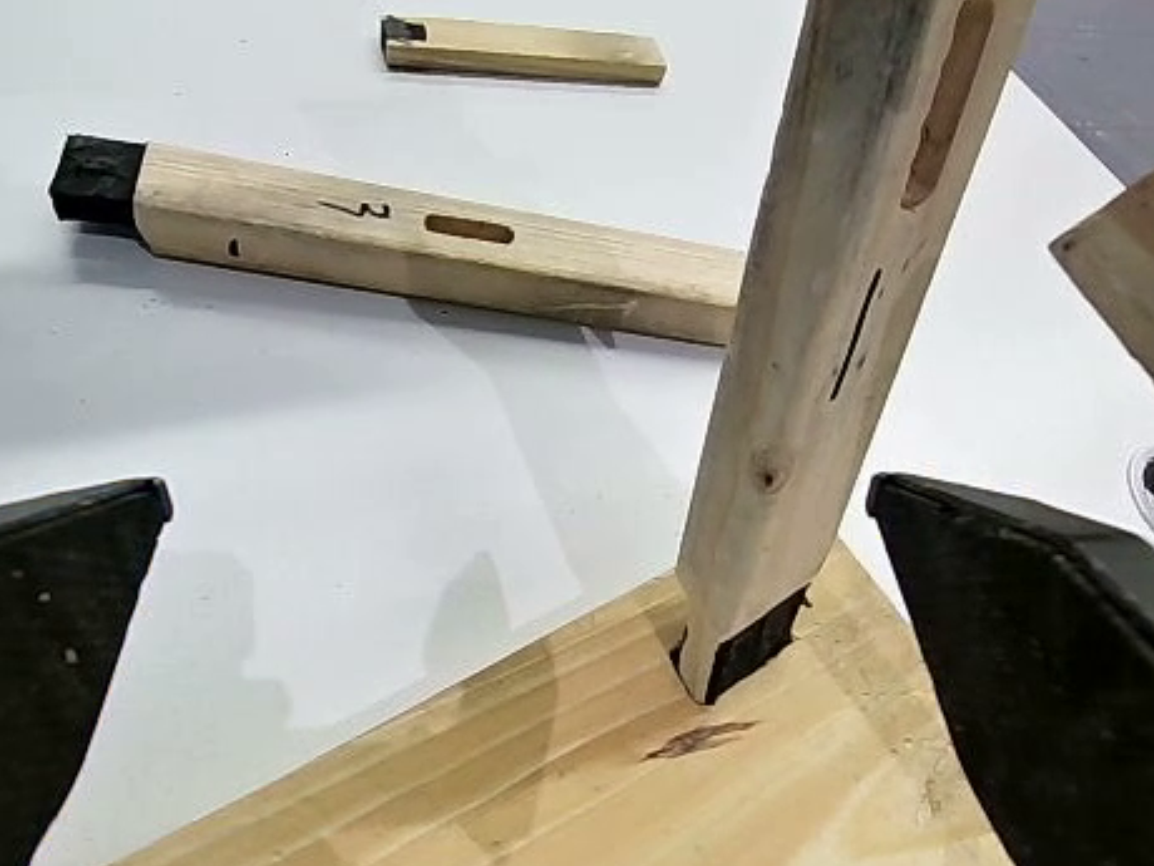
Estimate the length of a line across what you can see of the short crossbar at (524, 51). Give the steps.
Real size: about 13.5 cm
Endpoints: (383, 42), (663, 61)
Size in pixels = sqrt((663 - 383)^2 + (61 - 42)^2) = 281 px
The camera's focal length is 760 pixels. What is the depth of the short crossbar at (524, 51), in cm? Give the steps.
Distance from the camera = focal length * real size / size in pixels = 760 * 13.5 / 281 = 36.5 cm
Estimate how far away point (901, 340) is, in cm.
15.5
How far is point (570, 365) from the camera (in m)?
0.271
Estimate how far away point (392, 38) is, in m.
0.335
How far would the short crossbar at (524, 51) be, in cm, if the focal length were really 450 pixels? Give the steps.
Distance from the camera = focal length * real size / size in pixels = 450 * 13.5 / 281 = 21.6 cm
